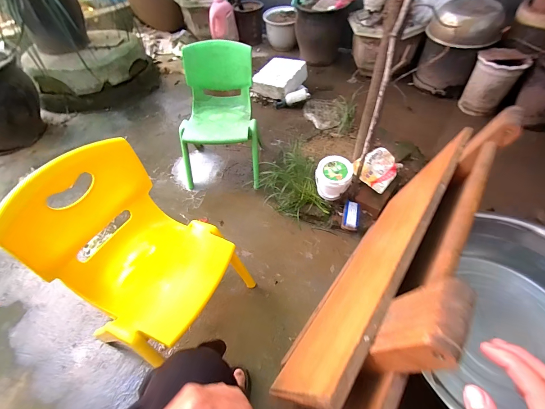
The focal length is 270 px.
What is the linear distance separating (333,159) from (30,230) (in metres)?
0.875

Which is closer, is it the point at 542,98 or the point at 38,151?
the point at 542,98

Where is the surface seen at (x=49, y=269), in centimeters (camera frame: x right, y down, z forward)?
(-42.7, 12.4, 52.1)

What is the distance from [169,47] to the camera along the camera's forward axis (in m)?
2.061

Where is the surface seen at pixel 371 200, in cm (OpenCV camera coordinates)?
(38.7, -1.5, 106.2)

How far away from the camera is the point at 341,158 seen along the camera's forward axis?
1019mm

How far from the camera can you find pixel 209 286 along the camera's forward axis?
618mm

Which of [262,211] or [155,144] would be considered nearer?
[262,211]

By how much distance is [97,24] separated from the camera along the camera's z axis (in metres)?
2.026

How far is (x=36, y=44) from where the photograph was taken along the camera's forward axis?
1379 millimetres

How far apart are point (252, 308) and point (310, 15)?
1.740 metres

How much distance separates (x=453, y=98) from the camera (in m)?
1.552

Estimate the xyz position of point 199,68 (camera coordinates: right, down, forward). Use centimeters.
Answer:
(-28.1, -52.5, 105.1)

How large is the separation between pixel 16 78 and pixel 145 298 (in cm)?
123.7

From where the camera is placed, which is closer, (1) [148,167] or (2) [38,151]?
(1) [148,167]

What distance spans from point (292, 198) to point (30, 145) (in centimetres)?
141.1

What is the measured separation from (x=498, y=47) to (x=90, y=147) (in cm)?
178.0

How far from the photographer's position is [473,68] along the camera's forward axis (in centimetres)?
139.0

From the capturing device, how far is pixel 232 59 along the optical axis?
1.032 meters

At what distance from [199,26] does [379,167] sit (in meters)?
1.851

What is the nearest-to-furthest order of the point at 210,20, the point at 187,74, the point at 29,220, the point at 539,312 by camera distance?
the point at 29,220 < the point at 539,312 < the point at 187,74 < the point at 210,20

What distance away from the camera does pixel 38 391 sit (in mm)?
699

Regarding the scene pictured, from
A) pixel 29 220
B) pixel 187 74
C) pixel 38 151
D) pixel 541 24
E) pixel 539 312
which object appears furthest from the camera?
pixel 38 151
